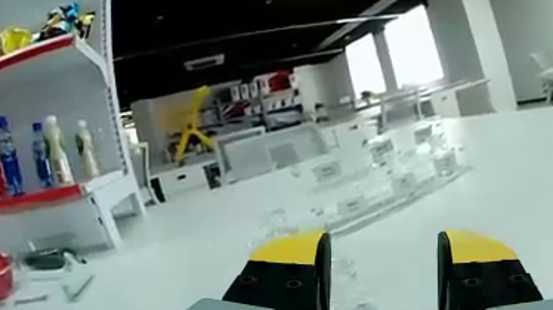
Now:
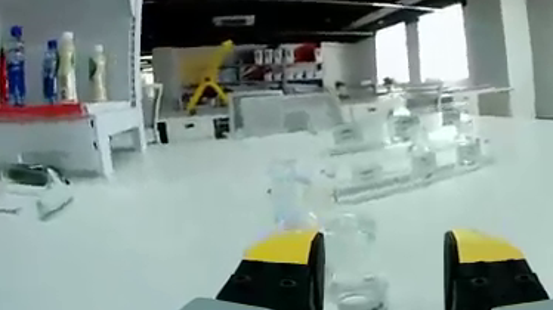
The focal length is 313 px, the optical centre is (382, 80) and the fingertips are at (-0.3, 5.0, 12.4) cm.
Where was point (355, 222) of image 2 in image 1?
[340, 264]
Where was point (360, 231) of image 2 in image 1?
[343, 272]
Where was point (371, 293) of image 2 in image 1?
out of view
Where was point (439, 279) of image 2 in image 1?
[434, 282]
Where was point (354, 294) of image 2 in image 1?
out of view
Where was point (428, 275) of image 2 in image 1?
[419, 288]
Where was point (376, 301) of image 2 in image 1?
out of view
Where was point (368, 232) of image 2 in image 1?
[351, 273]
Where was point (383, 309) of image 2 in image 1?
out of view
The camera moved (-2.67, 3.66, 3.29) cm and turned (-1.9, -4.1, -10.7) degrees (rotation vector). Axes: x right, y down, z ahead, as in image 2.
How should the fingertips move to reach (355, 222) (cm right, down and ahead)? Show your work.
In image 1: (340, 264)
Lens distortion: too large to triangulate
Depth: about 18.2 cm
Right of the camera: about -1.7 cm
Down from the camera: about 8.9 cm
From the fingertips = (right, down, depth) - fingertips = (-1.7, 8.9, 18.2) - (-0.3, 5.0, 12.4) = (-1.4, 3.9, 5.8) cm
Would the fingertips close on that exact spot? no
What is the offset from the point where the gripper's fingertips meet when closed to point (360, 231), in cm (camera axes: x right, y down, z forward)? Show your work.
In image 1: (343, 272)
Lens distortion: too large to triangulate
Depth: about 17.7 cm
Right of the camera: about -1.4 cm
Down from the camera: about 9.3 cm
From the fingertips = (right, down, depth) - fingertips = (-1.4, 9.3, 17.7) - (-0.3, 5.0, 12.4) = (-1.1, 4.3, 5.3) cm
Would the fingertips close on that exact spot? no
